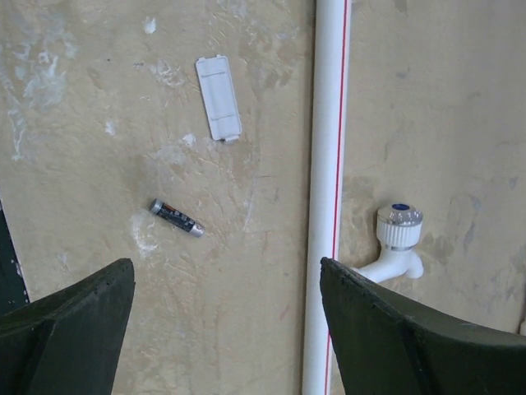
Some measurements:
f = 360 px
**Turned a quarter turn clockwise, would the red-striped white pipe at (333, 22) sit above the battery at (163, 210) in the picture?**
no

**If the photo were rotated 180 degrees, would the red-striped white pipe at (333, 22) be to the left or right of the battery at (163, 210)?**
left

